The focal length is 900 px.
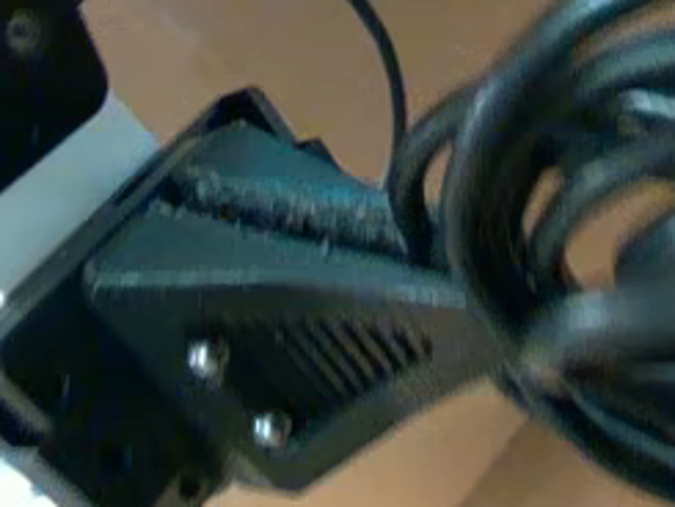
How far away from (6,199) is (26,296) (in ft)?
0.06

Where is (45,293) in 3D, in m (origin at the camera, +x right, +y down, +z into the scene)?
(-0.053, 0.008, 0.169)

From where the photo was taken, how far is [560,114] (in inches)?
4.34

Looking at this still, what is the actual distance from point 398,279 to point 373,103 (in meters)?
0.83

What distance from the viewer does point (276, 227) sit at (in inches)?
6.74

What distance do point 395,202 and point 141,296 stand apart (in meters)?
0.05

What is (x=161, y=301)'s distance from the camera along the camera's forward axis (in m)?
0.16

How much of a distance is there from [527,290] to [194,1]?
86.9cm

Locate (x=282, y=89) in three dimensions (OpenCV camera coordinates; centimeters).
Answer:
(-5.4, -16.8, 95.4)

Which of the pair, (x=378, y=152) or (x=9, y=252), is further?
(x=378, y=152)

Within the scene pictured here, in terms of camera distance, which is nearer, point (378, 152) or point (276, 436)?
point (276, 436)

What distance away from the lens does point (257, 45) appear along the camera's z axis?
94.9cm

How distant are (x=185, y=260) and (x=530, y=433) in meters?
0.88

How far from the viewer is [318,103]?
0.96 metres

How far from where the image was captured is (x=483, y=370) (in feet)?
0.47

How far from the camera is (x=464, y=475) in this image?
1012mm

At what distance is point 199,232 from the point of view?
171 millimetres

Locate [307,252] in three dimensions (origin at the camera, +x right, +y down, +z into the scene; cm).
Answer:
(-0.5, 0.0, 15.7)

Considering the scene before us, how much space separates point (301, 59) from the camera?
95.3cm

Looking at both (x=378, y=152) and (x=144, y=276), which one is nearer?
(x=144, y=276)

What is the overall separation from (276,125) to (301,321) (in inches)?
3.15
